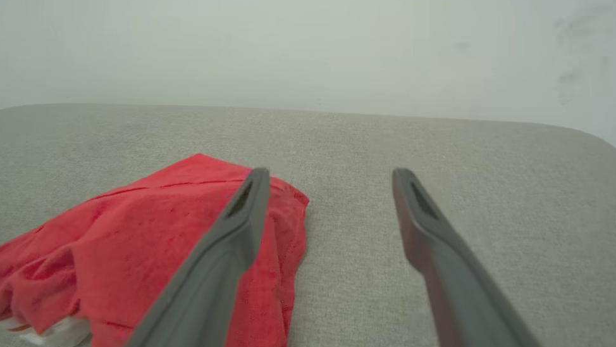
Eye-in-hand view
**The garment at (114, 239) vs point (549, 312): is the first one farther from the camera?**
No.

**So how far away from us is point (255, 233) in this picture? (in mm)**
About 87 mm.

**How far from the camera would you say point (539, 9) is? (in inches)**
About 18.4 in.

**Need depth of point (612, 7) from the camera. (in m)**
About 0.442 m.

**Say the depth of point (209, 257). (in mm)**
About 76 mm.

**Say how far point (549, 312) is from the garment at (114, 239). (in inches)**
About 11.4 in.

